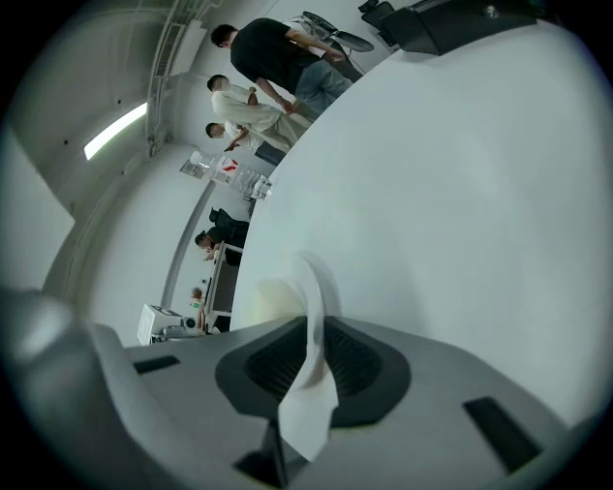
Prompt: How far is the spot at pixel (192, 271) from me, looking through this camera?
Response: 219.2 cm

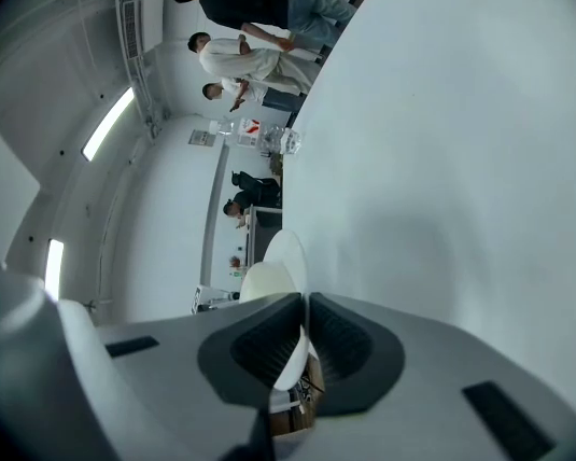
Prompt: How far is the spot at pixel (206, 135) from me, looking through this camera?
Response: 304.3 cm

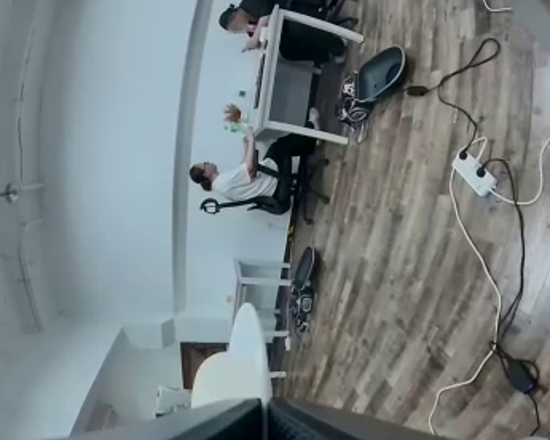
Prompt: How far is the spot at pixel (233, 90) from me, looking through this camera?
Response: 246.8 cm

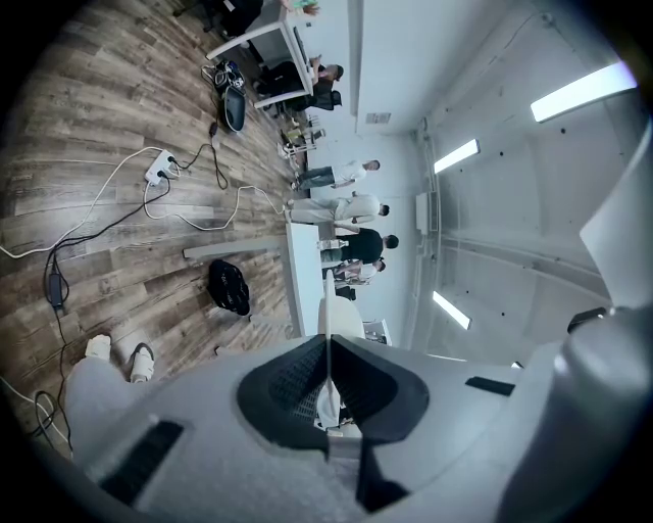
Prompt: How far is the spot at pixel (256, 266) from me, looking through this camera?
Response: 154.9 cm

